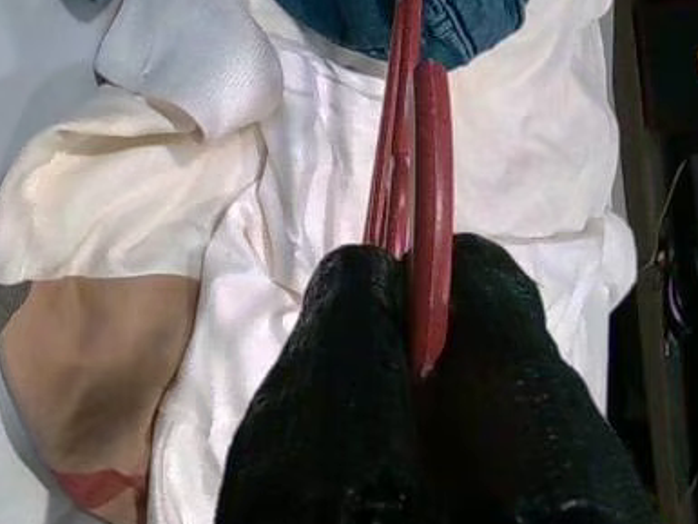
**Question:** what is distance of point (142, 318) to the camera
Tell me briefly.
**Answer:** About 9.7 inches from the camera.

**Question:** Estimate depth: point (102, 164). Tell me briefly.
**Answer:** Close to 8.9 inches.

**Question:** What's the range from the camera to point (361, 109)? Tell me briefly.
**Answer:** 12.2 inches or so.

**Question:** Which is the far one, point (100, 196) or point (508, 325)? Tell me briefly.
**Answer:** Point (100, 196) lies farther out.

